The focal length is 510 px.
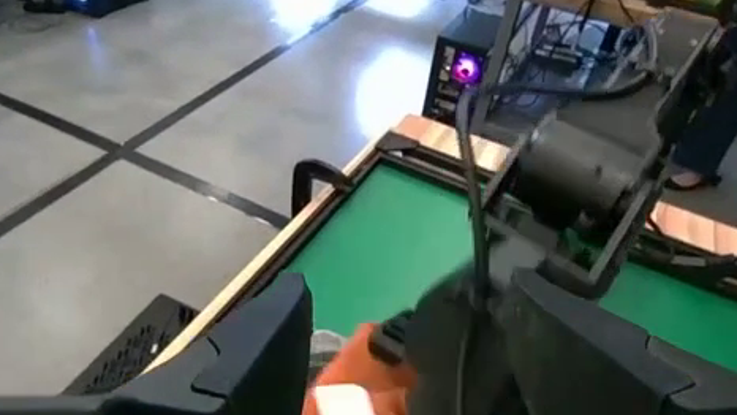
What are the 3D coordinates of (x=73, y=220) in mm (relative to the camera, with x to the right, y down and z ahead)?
(-1163, 53, 1985)

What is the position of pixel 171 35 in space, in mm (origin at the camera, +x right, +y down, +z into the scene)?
(-1331, -1159, 3421)

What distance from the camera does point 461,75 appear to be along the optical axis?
2568 millimetres

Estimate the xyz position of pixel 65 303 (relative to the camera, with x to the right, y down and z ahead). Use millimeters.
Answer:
(-1014, 320, 1683)

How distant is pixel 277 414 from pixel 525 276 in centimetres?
5.3

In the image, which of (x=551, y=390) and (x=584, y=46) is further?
(x=584, y=46)

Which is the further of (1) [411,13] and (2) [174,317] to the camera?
(1) [411,13]

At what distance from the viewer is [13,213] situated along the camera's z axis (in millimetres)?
1975

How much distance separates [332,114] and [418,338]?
104.44 inches

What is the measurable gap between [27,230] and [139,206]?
408 mm

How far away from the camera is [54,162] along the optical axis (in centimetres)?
225.3

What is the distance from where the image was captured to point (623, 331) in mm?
76

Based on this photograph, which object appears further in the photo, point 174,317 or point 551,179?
point 174,317

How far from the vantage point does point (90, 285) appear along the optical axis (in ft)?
5.738

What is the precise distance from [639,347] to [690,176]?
9.327 ft

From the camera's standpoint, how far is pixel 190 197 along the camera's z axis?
7.157 feet

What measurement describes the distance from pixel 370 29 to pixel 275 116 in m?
1.474

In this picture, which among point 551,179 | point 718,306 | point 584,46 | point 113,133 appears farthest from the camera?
point 584,46

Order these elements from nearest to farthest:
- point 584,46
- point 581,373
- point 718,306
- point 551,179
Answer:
point 581,373 → point 551,179 → point 718,306 → point 584,46

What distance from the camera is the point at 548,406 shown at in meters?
0.086

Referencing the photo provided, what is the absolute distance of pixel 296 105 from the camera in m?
2.888

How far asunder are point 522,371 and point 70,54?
362.0 cm

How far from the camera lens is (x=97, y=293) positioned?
68.02 inches
